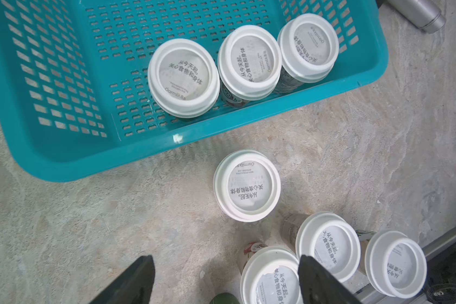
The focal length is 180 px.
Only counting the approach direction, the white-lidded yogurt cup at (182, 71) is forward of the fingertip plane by 5.4 inches.
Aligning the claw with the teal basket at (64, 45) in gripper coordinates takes 6.9 inches left and 3.9 inches up.
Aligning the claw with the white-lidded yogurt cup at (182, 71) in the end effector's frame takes 1.8 inches left and 3.0 inches up.
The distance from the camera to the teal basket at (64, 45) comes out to 7.7 inches.
